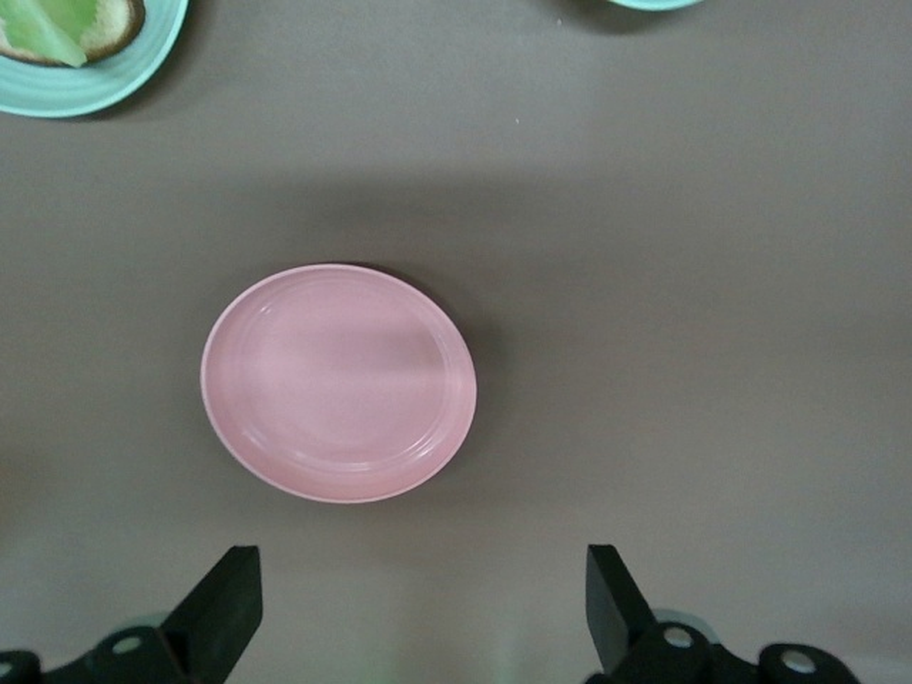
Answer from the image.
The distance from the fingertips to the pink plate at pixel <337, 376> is 10.7 inches.
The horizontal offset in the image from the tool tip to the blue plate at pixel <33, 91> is 9.6 inches left.
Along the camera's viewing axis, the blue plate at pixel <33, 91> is 12.8 inches out.
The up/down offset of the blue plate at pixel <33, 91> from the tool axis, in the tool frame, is 7.8 inches up.
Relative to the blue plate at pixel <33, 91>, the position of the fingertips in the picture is lower.
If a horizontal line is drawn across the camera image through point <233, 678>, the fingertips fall above it.
